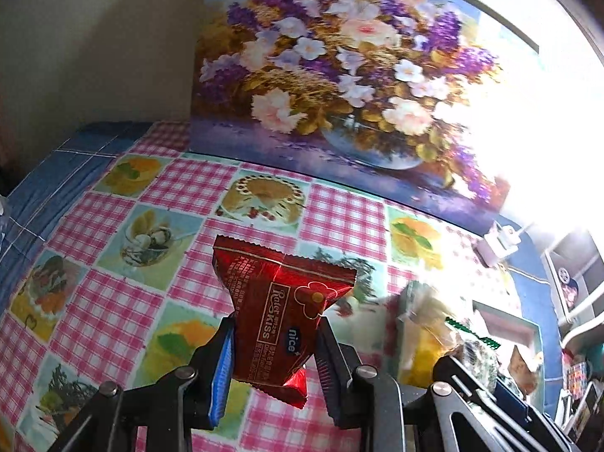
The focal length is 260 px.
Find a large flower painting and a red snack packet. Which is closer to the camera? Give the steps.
Large flower painting: at (320, 74), depth ≈ 30.4 cm
Red snack packet: at (281, 293), depth ≈ 11.6 cm
Compare the depths: 11.6 < 30.4
Answer: red snack packet
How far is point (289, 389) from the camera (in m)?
0.127
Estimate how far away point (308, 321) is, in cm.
11.4
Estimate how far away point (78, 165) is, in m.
0.410
